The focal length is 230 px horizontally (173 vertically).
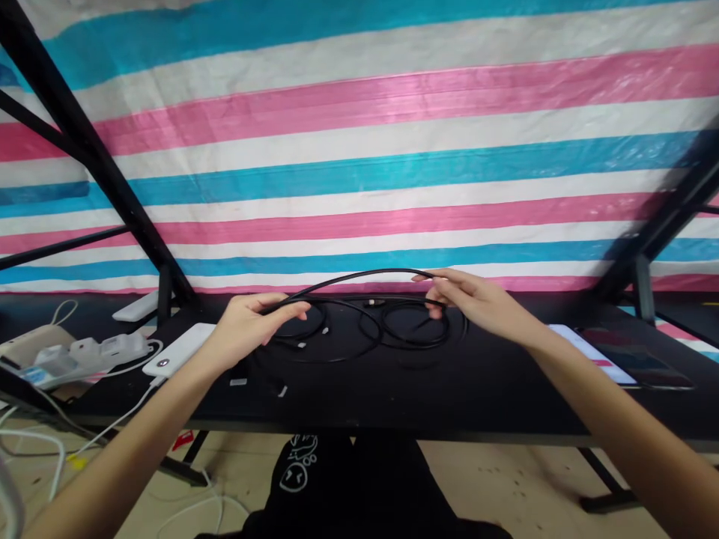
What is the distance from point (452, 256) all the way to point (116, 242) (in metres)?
0.878

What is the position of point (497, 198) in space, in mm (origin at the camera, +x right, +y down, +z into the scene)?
(274, -190, 505)

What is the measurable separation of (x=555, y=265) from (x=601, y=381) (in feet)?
1.791

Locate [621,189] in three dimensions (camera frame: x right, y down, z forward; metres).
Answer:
(0.518, -0.212, 0.527)

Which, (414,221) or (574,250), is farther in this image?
(574,250)

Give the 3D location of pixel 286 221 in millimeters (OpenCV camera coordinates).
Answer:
(-162, -141, 504)

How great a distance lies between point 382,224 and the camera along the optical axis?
515 mm

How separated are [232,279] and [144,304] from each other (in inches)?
9.35

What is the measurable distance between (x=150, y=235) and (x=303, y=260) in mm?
378

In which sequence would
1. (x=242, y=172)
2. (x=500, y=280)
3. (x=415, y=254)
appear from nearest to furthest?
(x=242, y=172)
(x=415, y=254)
(x=500, y=280)

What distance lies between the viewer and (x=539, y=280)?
2.214ft

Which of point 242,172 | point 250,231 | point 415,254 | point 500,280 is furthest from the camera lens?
point 500,280

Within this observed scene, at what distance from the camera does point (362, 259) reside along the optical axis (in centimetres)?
58.7

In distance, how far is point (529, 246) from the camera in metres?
0.598

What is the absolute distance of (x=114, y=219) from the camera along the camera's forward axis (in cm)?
51.2

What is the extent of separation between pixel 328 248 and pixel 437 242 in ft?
0.823

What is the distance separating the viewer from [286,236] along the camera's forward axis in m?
0.527

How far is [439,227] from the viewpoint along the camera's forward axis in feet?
1.722

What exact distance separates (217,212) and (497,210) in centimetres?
59.9

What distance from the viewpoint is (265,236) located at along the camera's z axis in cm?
52.6

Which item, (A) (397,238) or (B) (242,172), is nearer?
(B) (242,172)

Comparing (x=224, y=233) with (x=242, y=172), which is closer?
(x=242, y=172)

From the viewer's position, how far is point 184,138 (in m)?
0.387
